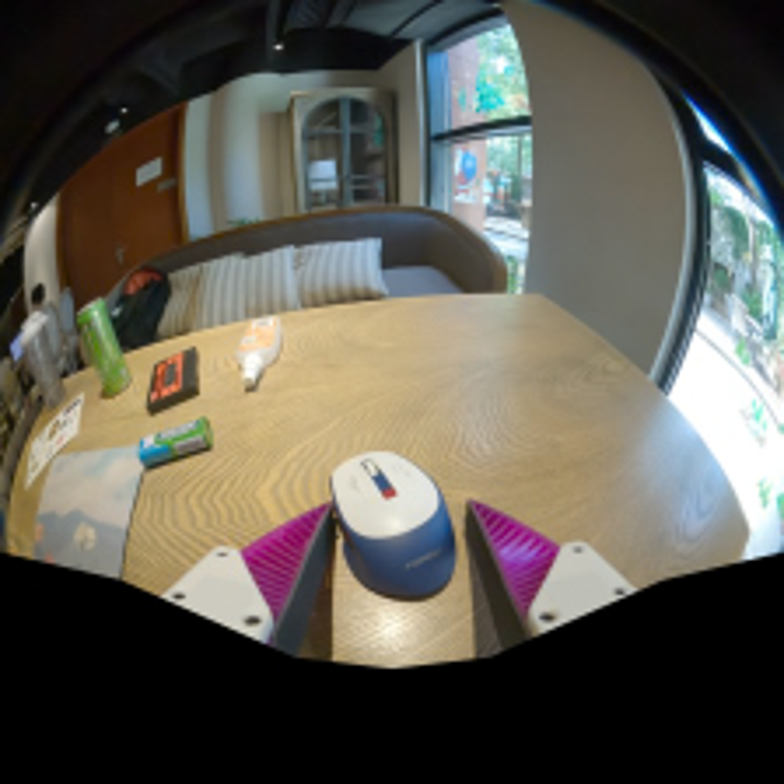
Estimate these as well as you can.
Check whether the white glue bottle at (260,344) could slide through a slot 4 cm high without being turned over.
Yes
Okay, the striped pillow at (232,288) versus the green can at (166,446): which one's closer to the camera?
The green can
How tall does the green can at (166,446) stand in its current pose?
2.1 cm
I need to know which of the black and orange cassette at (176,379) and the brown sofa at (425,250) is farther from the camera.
The brown sofa
